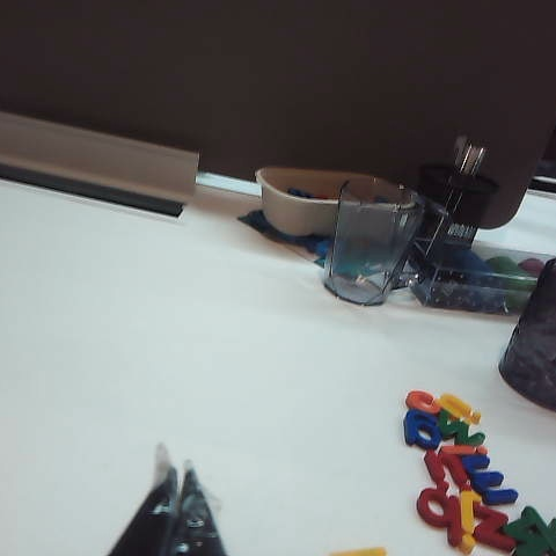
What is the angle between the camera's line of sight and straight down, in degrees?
63 degrees
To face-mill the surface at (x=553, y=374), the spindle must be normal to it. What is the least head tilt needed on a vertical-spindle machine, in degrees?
86 degrees
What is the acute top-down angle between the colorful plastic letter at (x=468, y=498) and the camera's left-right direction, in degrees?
64 degrees
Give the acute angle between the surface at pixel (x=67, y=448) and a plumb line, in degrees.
90 degrees
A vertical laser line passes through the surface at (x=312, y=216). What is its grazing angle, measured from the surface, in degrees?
21 degrees
